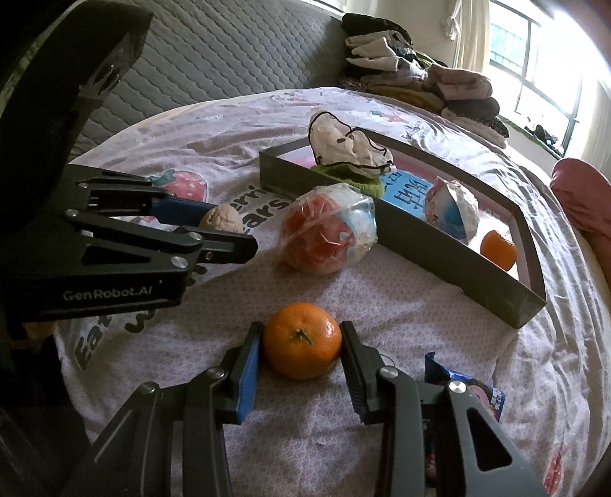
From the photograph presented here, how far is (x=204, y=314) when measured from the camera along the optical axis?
0.430 feet

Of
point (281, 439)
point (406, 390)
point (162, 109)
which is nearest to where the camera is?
point (406, 390)

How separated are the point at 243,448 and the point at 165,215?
0.14 m

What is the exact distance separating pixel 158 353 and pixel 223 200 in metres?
0.15

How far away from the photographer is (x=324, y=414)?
0.10 m

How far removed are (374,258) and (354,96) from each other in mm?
832

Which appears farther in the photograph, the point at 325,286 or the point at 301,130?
the point at 301,130

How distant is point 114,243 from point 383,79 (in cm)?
141.7

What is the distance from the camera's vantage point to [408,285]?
0.15 metres

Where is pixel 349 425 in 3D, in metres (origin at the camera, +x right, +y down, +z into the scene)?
(0.023, 0.079, 0.097)

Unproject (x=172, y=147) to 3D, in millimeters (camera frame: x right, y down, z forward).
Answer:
(-206, -190, 294)

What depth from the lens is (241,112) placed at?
436 millimetres

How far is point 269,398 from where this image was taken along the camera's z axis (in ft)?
0.34

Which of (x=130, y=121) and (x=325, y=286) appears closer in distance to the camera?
(x=325, y=286)

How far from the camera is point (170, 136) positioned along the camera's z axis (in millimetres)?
324

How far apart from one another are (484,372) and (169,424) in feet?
0.56

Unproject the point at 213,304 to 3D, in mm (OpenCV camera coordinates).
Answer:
(-55, 23, 136)

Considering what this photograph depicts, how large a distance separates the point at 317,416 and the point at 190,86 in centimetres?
85.7

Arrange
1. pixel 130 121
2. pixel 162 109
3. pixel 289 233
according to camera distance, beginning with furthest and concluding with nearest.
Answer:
pixel 162 109 > pixel 130 121 > pixel 289 233

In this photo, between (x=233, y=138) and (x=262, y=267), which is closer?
(x=262, y=267)

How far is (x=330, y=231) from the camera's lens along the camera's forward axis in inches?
4.73

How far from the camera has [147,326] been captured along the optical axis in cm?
12.1

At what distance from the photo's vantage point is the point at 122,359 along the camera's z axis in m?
0.10
